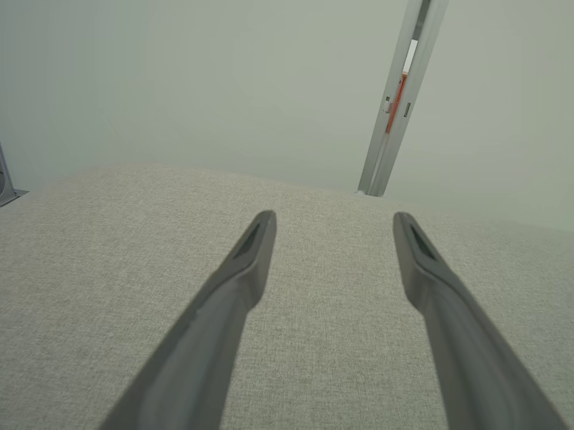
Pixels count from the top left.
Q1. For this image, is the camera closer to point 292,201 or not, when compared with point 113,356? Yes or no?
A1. No.

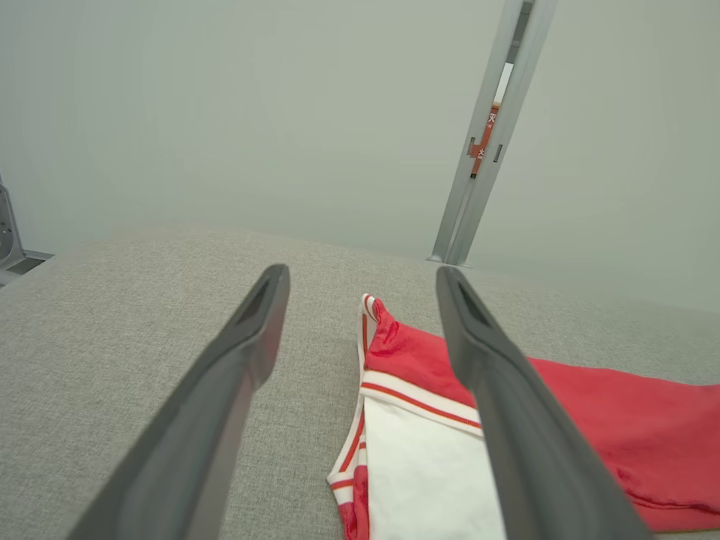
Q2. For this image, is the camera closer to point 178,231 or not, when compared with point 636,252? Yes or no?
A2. Yes.

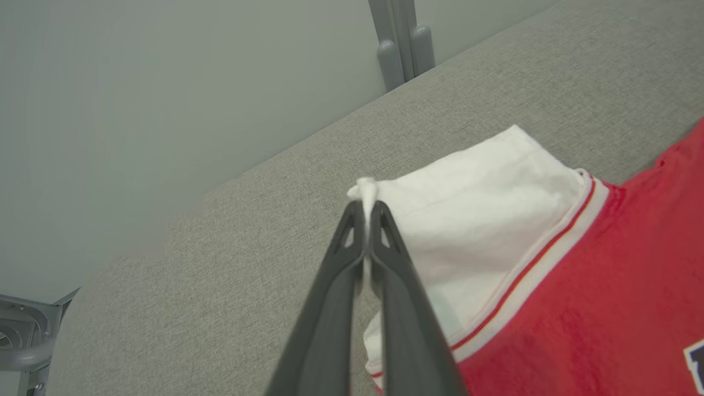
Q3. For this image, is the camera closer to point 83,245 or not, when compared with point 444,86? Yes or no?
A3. No.

